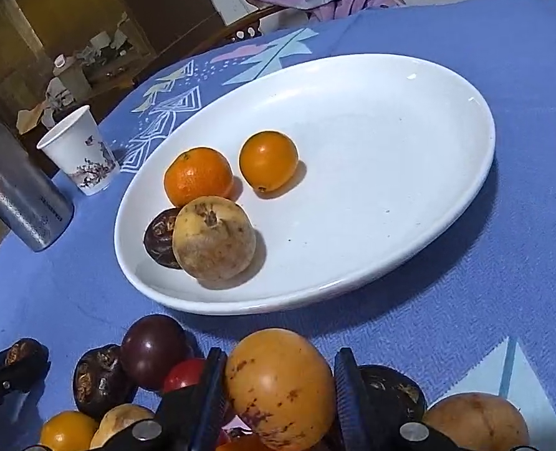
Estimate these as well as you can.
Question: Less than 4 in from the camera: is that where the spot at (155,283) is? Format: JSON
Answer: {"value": false}

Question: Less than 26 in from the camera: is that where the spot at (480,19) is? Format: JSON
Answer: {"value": true}

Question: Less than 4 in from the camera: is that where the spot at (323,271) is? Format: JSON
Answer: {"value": false}

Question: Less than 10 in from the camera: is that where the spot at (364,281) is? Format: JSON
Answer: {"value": true}

